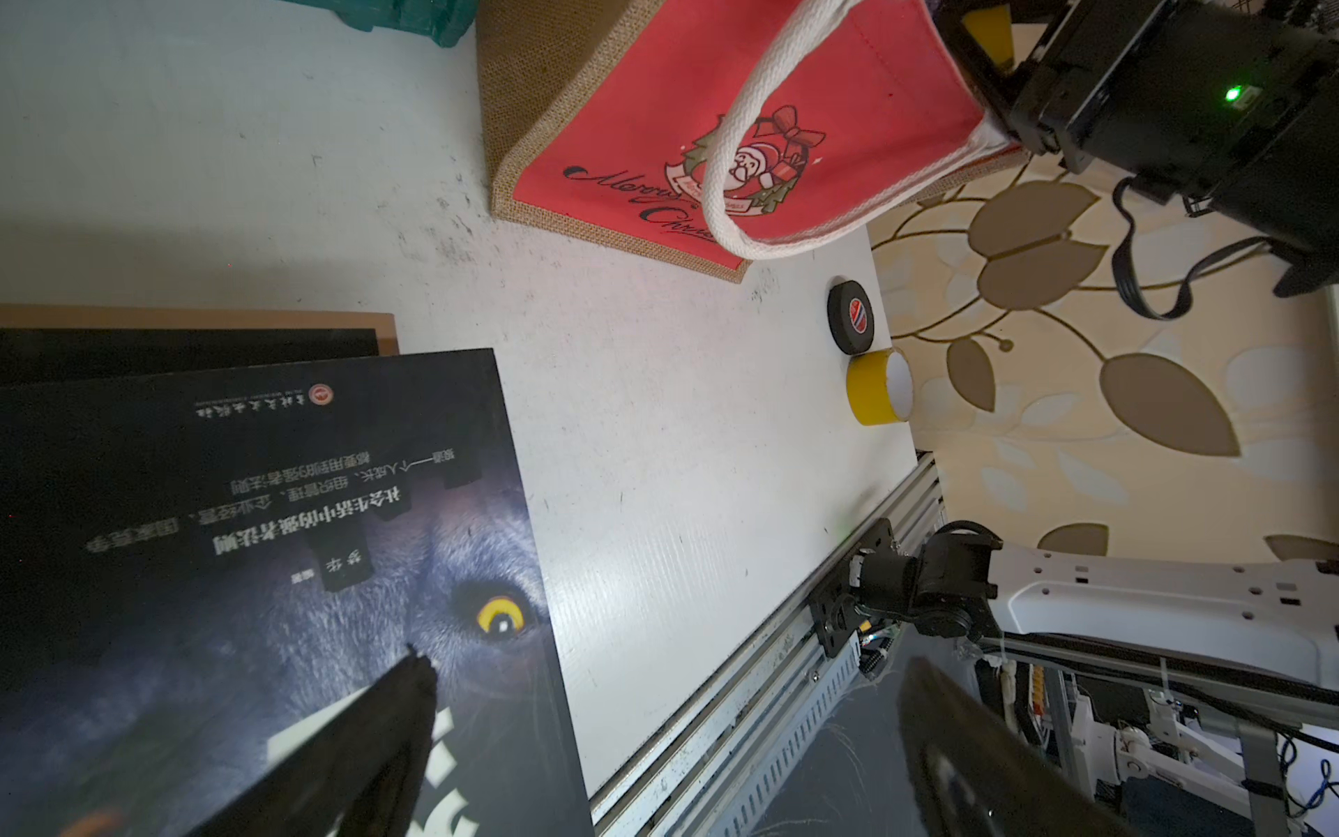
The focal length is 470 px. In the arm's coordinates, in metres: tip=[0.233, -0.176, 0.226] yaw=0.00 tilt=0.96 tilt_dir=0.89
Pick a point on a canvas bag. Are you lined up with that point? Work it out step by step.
Canvas bag: at (616, 85)
Going straight down, the gripper lands at: (471, 612)
Offset right in the image ≈ 0.035 m
Offset up in the image ≈ 0.222 m
Image right, in the arm's axes = (cos(yaw), sin(yaw)) = (cos(0.00), sin(0.00)) = (1.000, 0.000)
Image up, in the arm's axes = (-sin(yaw), cos(yaw)) = (0.000, 1.000)
Move = offset right × image right + offset up × image up = 0.035 × (1.000, 0.000) + 0.222 × (0.000, 1.000) = (0.035, 0.222) m
New position = tip + move = (0.233, -0.176) + (0.035, 0.222) = (0.268, 0.046) m
Length of the move = √(0.035² + 0.222²) = 0.225 m
Lined up (within 0.02 m)? 0.225 ≥ 0.02, so no
